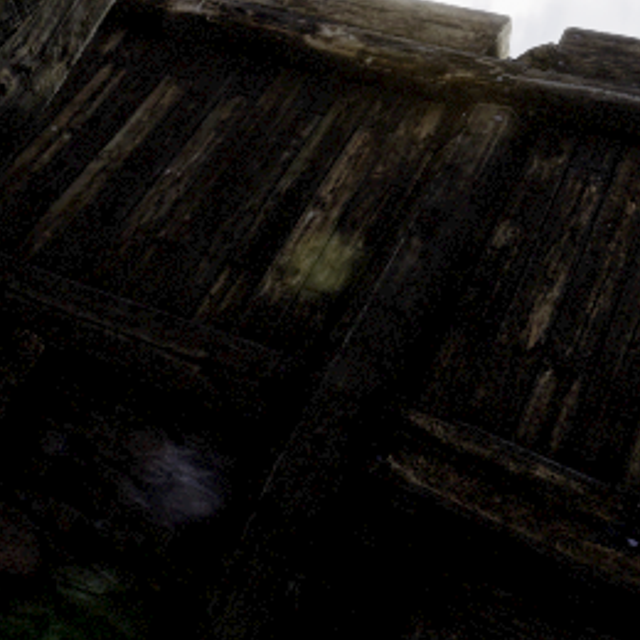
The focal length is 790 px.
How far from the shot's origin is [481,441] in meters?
3.62

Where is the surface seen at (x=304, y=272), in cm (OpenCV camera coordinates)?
(-10, -25, 429)

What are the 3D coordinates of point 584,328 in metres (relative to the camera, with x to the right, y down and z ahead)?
(1.28, 0.05, 3.98)

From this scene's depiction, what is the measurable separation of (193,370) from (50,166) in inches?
75.1

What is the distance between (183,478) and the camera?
11.9 feet

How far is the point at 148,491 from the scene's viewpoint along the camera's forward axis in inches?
143

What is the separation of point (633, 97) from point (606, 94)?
0.14 meters

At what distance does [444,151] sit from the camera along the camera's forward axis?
15.2ft

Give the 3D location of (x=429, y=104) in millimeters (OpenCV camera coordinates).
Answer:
(656, -1314, 4988)

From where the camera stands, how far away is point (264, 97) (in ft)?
16.9

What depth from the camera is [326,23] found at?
5356 mm

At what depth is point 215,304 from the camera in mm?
4232

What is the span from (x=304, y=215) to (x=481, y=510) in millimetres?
1936

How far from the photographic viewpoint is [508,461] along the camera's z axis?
141 inches

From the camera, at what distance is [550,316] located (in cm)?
401
